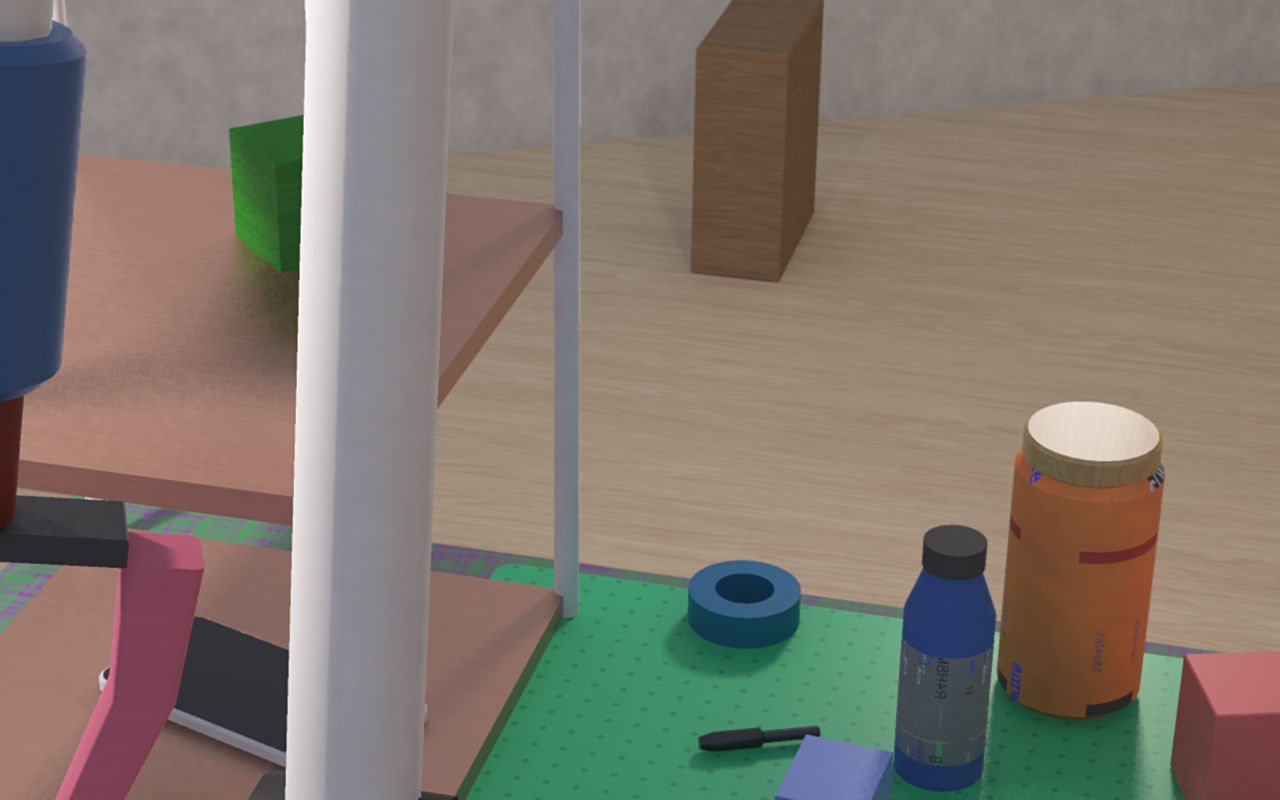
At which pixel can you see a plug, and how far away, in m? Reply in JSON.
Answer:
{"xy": [752, 737], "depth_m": 1.262}

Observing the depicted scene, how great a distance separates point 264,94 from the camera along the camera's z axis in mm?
4416

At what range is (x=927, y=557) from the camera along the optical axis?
1.197 metres

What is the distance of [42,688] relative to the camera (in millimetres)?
1284

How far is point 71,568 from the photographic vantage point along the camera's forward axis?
1391 millimetres

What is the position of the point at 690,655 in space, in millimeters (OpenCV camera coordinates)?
(27, 134, 1345)

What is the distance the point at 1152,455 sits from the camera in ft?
4.057

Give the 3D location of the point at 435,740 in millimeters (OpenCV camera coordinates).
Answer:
(-100, 166, 1247)

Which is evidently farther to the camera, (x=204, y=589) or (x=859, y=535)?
(x=859, y=535)

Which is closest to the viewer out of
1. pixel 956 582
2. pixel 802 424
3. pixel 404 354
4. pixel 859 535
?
pixel 404 354

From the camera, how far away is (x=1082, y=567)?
1.248 metres

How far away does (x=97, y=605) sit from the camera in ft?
4.451

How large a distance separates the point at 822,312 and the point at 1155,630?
99.2cm

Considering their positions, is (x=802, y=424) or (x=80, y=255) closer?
(x=80, y=255)

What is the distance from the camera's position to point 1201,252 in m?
4.200

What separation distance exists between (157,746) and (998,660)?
42.5 cm

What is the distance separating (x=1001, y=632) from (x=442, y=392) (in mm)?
355

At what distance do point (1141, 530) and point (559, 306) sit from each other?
310 millimetres
